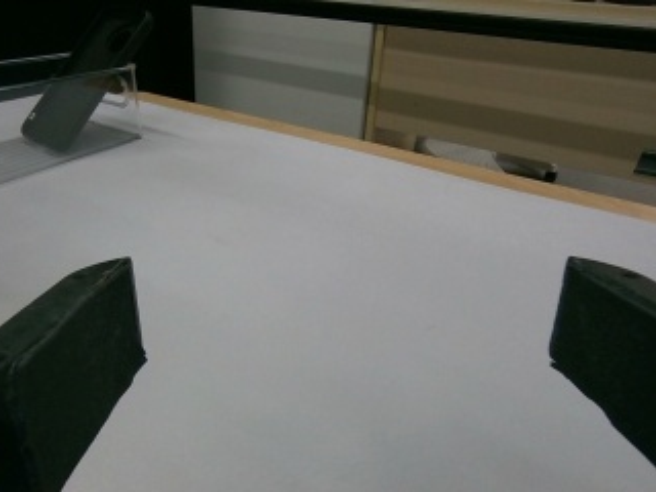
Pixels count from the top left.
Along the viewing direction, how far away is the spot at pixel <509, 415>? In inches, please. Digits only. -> 8
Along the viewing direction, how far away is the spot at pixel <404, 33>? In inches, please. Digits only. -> 55
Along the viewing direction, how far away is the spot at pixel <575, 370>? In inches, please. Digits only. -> 4
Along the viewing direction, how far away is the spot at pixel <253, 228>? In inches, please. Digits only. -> 13
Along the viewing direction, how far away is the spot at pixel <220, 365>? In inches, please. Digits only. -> 8
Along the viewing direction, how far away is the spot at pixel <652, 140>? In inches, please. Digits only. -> 48
